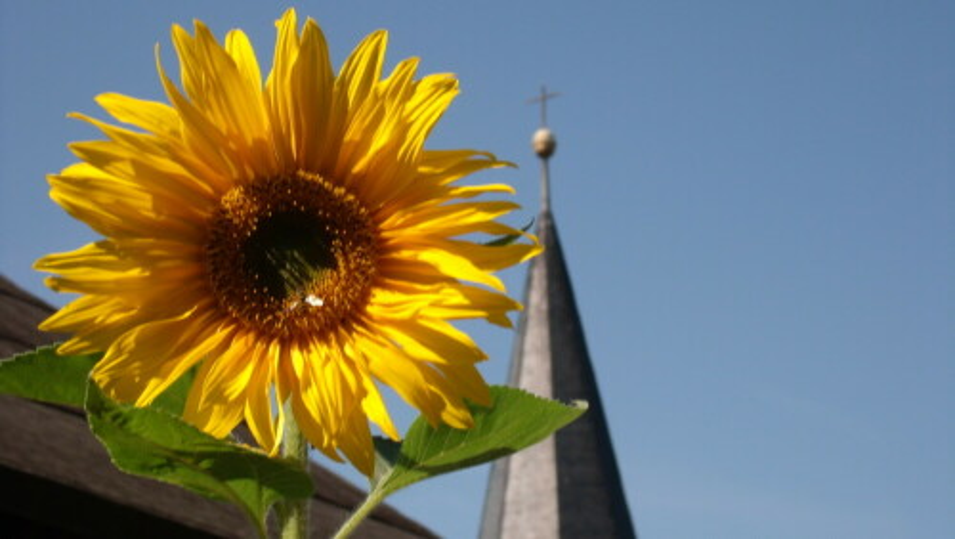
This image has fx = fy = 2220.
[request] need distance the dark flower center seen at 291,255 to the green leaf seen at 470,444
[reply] 0.121m
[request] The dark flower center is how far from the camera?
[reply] 0.949m
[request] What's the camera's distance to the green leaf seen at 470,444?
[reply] 0.895m
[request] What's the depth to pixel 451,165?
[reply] 0.897m
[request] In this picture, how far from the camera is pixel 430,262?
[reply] 0.909m
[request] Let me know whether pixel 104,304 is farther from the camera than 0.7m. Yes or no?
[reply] yes
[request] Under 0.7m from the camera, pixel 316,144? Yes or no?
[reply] no
